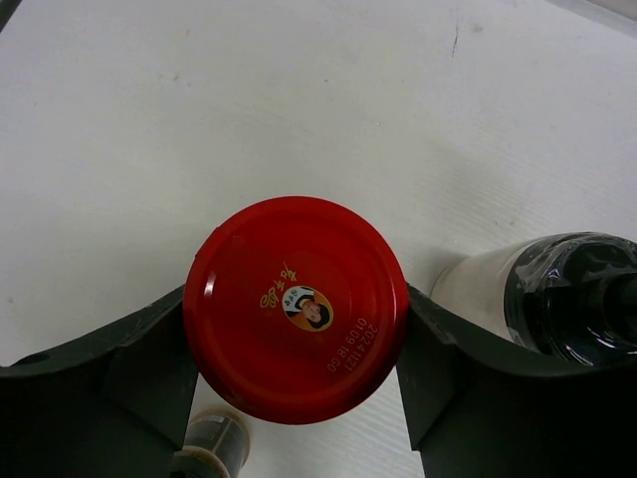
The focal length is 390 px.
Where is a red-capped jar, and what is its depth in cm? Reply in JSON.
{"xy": [295, 296], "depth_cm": 11.2}
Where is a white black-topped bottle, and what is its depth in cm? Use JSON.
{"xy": [555, 294], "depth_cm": 14.1}
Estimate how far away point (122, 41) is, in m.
0.270
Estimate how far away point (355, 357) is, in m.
0.110
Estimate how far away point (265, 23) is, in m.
0.277
